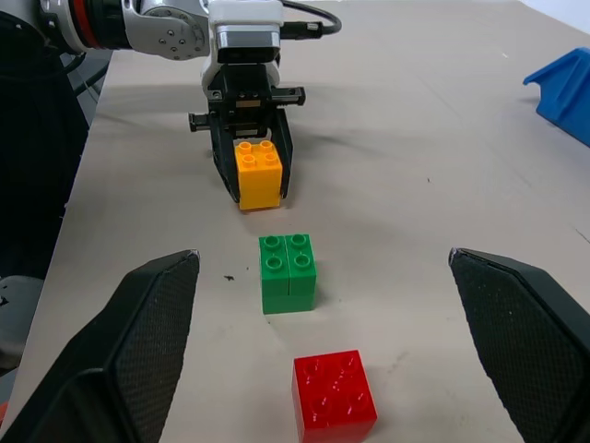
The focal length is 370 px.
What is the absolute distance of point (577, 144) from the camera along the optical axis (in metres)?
0.37

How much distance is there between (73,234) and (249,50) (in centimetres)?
18.1

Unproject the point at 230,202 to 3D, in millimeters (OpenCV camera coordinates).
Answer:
(-48, -14, 286)

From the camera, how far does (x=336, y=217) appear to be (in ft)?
0.91

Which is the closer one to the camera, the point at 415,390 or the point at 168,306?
the point at 168,306

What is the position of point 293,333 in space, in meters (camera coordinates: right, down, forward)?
(0.002, 0.067, 0.215)

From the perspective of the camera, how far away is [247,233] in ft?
0.87

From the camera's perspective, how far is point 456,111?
15.82 inches

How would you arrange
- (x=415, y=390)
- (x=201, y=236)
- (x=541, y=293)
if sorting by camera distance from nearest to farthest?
(x=541, y=293) < (x=415, y=390) < (x=201, y=236)

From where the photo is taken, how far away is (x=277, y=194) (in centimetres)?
27.4

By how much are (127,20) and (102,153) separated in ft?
0.38

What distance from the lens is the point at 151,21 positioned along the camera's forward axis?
291 millimetres

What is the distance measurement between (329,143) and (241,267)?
0.16 meters

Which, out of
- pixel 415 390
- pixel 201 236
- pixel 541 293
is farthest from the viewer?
pixel 201 236

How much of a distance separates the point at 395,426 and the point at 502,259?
0.430 ft

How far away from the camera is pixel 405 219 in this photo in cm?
27.9

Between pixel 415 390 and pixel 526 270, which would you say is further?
pixel 415 390

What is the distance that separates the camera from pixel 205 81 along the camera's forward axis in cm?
29.6

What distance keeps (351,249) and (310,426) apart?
0.13m

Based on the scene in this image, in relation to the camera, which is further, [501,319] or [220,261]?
[220,261]

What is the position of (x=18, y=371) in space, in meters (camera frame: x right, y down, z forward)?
(-0.146, 0.081, 0.192)

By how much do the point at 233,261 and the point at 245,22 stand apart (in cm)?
15.9

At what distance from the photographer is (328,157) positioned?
326mm
